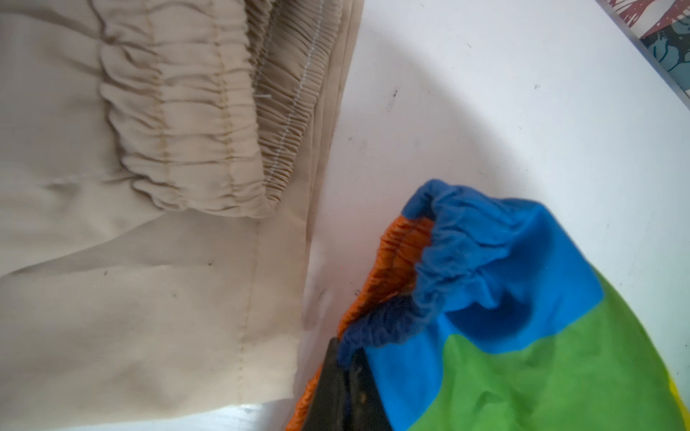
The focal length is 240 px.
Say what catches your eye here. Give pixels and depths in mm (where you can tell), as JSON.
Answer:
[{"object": "striped shorts", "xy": [523, 336]}, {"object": "beige shorts", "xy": [149, 187], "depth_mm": 79}]

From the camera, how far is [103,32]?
6.6 cm

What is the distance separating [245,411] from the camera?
0.446 ft

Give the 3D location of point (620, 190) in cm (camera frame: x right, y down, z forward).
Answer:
(23.9, -1.6, 20.9)

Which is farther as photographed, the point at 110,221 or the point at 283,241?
the point at 283,241

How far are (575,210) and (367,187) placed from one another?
0.181 metres

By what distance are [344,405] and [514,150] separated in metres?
0.185

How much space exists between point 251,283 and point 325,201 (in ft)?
0.181

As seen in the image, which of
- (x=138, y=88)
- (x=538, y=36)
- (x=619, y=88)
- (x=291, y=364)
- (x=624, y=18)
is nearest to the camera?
(x=138, y=88)

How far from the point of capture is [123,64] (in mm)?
67

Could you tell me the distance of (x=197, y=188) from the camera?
3.19 inches

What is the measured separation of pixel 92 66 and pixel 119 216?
44mm

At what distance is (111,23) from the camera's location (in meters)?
0.065

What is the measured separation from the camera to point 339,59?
0.129 meters

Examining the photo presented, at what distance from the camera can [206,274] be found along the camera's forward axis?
4.24 inches

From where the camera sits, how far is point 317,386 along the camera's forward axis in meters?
0.070

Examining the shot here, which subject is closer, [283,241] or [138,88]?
[138,88]

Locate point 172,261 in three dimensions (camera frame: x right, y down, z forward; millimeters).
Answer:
(-74, 21, 105)
